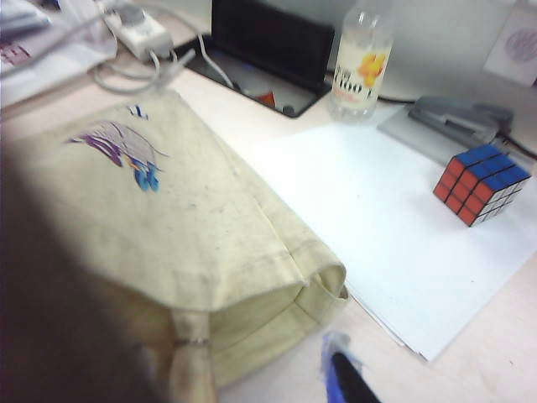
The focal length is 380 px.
The left/right displacement of the cube relative to the tool tip is 8.3 inches right.
The remaining forward travel before the fingers are even with the cube is 11.0 inches.
